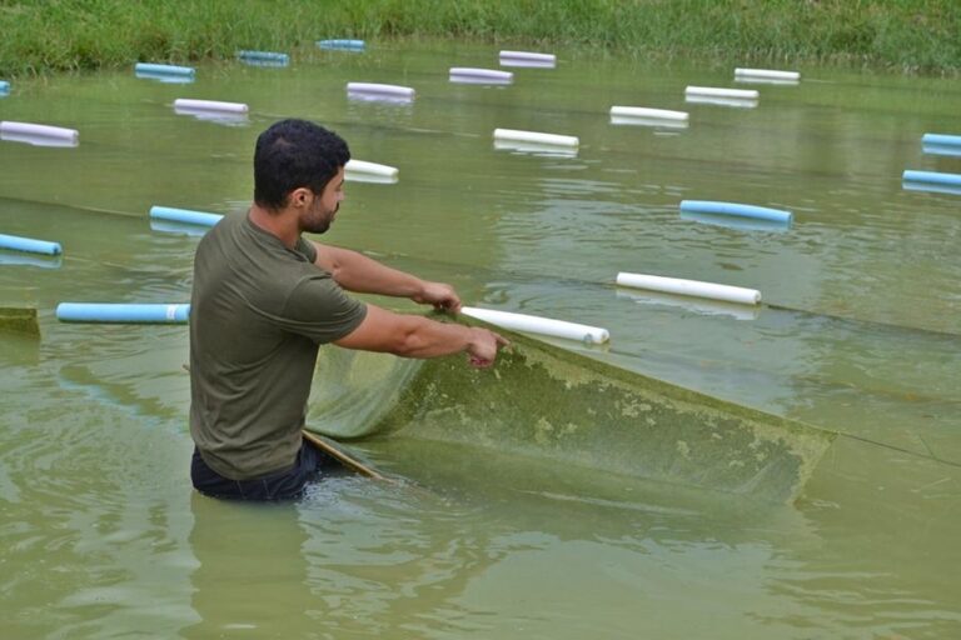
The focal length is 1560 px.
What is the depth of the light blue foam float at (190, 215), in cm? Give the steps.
Endpoints: (149, 211), (219, 221)
True size ≈ 37.9 cm
Apparent size = √((219 − 149)² + (221 − 211)²) = 71 px
Distance = focal length × true size ÷ apparent size = 1560 × 37.9 ÷ 71 = 832.7 cm
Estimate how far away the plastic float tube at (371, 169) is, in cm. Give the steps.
Endpoints: (345, 164), (398, 172)
True size ≈ 33.6 cm
Apparent size = √((398 − 345)² + (172 − 164)²) = 54 px
Distance = focal length × true size ÷ apparent size = 1560 × 33.6 ÷ 54 = 970.7 cm
